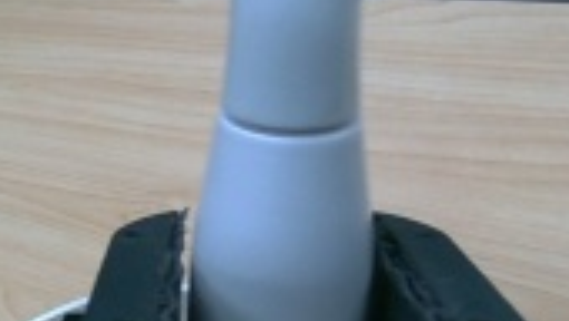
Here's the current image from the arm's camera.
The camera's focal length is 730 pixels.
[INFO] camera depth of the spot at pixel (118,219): 11.4 in
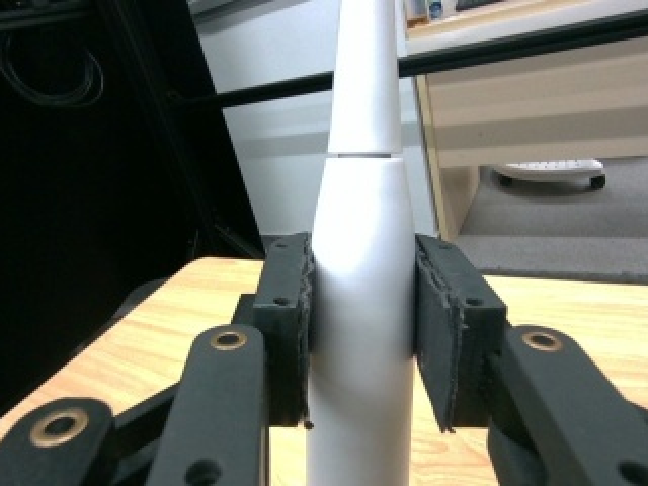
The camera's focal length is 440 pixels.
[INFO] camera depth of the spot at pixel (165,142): 52.1 in
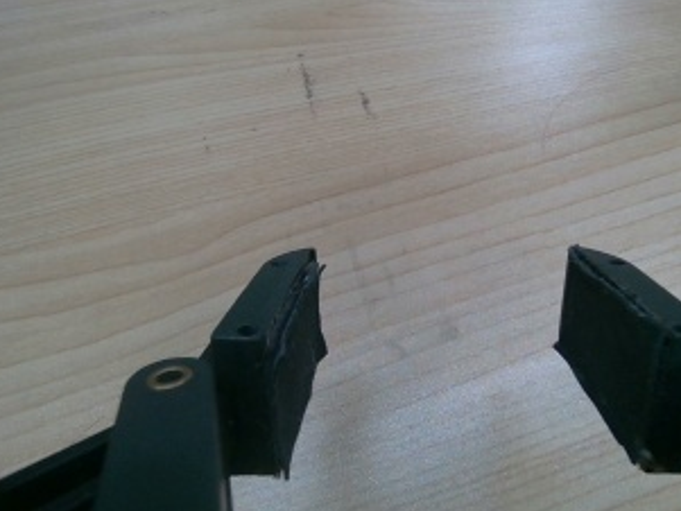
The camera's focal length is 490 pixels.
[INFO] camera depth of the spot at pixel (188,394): 2.6 in
